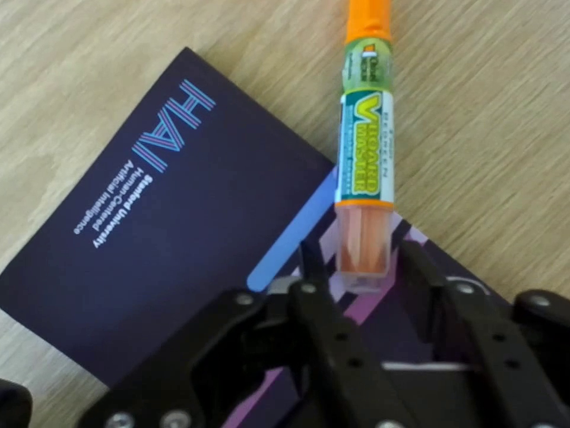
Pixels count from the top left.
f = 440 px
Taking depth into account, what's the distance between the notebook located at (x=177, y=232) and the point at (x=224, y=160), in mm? about 35 mm
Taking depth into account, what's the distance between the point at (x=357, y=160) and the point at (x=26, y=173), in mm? about 142 mm
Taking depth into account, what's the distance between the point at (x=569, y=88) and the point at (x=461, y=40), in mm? about 51 mm
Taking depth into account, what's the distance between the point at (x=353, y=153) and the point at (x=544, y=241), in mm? about 98 mm
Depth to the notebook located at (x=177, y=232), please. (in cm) about 17.9 cm
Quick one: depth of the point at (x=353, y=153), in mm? about 165 mm
